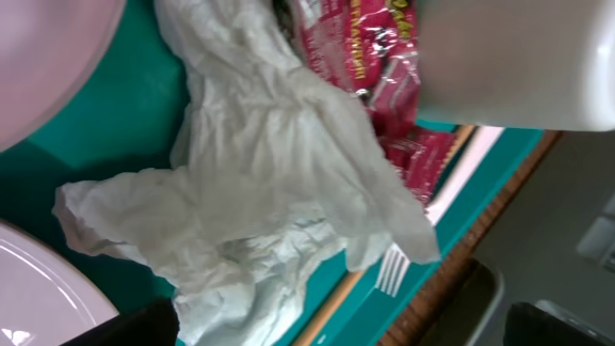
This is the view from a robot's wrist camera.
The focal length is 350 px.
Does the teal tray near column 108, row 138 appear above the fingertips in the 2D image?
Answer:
yes
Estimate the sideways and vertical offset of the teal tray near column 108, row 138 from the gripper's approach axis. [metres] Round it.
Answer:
left by 0.08; up by 0.04
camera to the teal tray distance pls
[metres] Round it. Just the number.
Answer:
0.12
